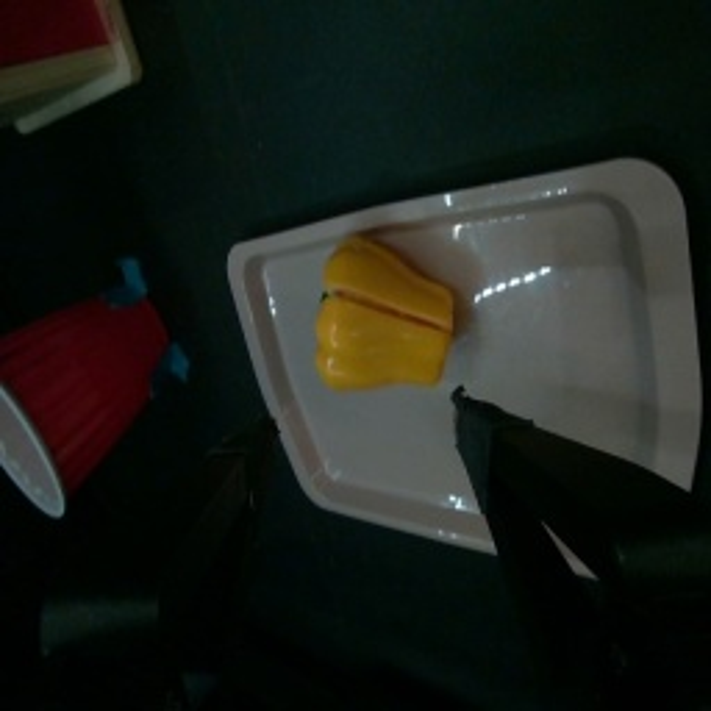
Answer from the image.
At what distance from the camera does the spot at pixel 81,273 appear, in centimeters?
~38.4 cm
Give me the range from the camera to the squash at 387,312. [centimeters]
~18.3 cm
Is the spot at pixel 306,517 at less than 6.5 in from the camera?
nope
